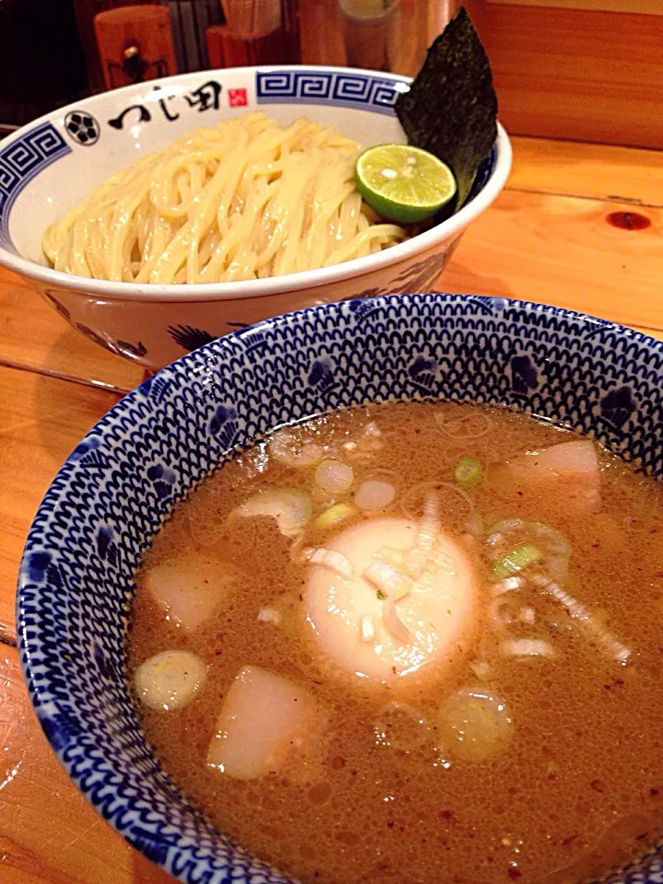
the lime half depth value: 46.0 cm.
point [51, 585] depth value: 29.9 cm.
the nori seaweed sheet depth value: 46.3 cm.
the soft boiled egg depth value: 33.7 cm.
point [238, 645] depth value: 33.1 cm.
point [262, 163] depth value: 48.4 cm.
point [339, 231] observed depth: 46.5 cm.
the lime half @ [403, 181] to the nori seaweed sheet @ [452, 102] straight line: 3.8 cm.
